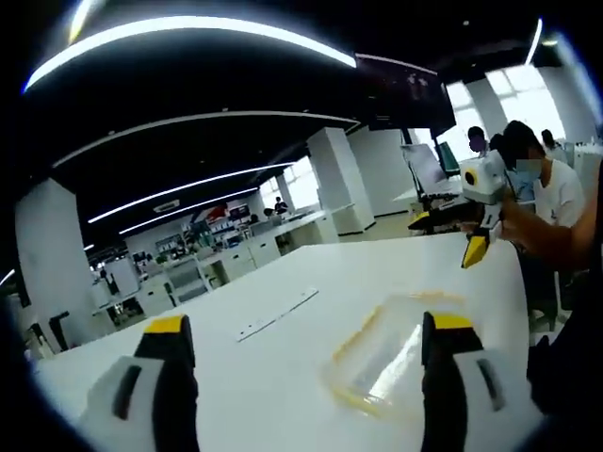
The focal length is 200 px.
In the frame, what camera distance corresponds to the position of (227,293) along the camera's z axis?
0.824m

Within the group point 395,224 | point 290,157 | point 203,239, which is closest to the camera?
point 395,224

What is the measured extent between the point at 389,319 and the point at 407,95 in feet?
2.931

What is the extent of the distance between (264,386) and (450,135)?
4817 millimetres

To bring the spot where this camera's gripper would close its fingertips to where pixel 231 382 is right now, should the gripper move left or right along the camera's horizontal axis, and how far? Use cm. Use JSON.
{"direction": "left", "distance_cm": 14.1}

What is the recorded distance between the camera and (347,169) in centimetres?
431.4

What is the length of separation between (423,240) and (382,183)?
4.381 metres

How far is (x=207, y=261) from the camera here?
220.7cm

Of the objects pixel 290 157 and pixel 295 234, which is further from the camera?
pixel 290 157

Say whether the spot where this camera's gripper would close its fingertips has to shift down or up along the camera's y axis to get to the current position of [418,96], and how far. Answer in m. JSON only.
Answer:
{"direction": "up", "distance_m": 0.670}

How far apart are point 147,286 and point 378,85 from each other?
2.643 metres

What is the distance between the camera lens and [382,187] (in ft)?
15.304

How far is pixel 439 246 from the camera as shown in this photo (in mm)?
559

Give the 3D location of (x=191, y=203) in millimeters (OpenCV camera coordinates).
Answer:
(-3330, -645, 5073)

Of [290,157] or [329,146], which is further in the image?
[290,157]

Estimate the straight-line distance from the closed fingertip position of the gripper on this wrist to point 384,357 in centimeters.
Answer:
24.0

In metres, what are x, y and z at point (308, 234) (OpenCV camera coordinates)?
(0.032, 0.128, 3.220)

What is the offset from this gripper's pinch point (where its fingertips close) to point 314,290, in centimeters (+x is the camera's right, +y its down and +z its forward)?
(2.7, 15.4, 48.5)

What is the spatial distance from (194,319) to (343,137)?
4.781 m

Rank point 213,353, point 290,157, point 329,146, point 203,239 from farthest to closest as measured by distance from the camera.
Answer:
point 290,157 → point 203,239 → point 329,146 → point 213,353

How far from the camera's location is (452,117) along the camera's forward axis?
3.087 feet

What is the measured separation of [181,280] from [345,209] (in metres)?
3.476

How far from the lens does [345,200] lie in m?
4.346

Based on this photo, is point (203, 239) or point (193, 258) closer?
point (193, 258)

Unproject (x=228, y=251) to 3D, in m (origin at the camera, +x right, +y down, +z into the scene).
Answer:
(-1.054, 0.348, 2.532)

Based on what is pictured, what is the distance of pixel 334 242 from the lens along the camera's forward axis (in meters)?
3.219

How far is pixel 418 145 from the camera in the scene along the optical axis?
837mm
